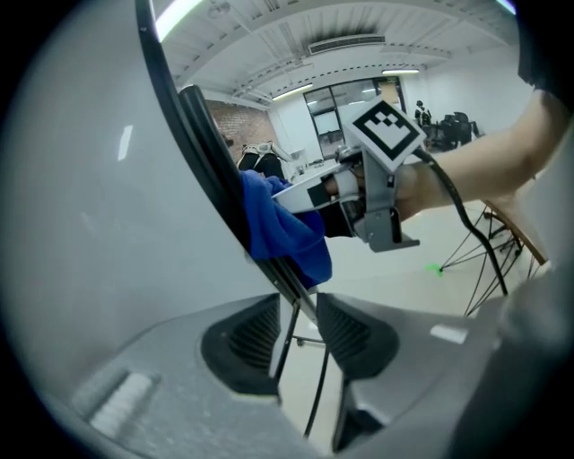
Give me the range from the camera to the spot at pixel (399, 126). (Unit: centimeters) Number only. 9.0
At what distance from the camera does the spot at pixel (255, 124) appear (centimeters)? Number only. 294.9
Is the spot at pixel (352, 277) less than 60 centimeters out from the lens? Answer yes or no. No
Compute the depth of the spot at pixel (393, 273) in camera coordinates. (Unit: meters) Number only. 0.958
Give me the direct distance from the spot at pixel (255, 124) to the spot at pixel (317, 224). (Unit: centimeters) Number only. 400.6
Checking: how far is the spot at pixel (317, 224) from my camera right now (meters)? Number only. 0.154
